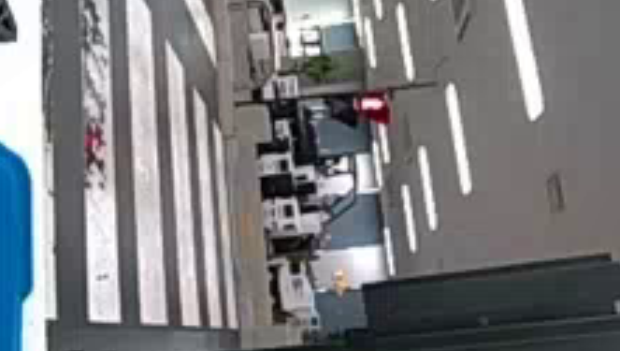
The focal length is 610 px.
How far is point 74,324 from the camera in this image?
95.67 inches

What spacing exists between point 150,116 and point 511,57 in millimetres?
2890

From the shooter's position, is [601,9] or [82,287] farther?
[601,9]

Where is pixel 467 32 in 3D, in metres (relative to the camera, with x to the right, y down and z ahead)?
(1.495, -1.378, 6.194)

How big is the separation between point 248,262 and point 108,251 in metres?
4.521

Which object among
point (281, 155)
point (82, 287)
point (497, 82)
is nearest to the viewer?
point (82, 287)

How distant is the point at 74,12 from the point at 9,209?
266.1 centimetres

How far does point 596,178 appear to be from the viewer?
3827 mm

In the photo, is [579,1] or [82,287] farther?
[579,1]

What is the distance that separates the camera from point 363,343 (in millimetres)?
1629

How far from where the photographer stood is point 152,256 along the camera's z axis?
3.706m

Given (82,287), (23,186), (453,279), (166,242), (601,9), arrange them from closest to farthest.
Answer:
(23,186)
(453,279)
(82,287)
(601,9)
(166,242)

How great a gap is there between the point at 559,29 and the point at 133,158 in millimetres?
2819

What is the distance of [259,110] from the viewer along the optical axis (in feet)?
23.994

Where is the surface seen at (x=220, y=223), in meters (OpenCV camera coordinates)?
(-0.943, 0.499, 6.268)

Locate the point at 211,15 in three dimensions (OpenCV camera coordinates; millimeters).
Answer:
(-1183, -1898, 7273)

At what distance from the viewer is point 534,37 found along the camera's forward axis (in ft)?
15.040

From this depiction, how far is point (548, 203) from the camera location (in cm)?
459.1

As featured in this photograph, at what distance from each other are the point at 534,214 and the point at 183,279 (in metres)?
2.736

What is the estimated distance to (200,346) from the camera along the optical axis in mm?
4697

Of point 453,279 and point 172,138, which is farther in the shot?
point 172,138

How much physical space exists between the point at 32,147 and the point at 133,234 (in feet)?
9.202

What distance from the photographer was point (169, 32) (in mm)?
4916
